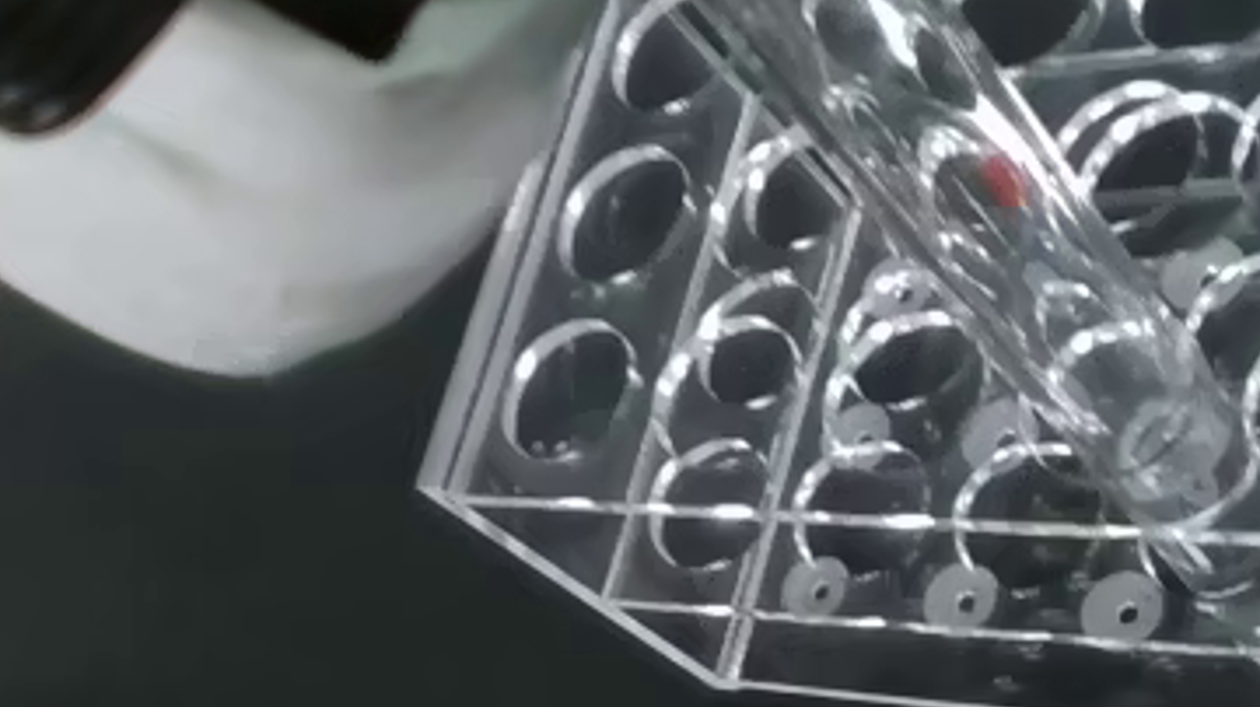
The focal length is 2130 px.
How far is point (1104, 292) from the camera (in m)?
0.21
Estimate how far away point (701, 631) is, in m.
0.32
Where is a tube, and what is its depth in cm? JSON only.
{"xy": [929, 138], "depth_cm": 19.0}
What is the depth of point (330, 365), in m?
0.40
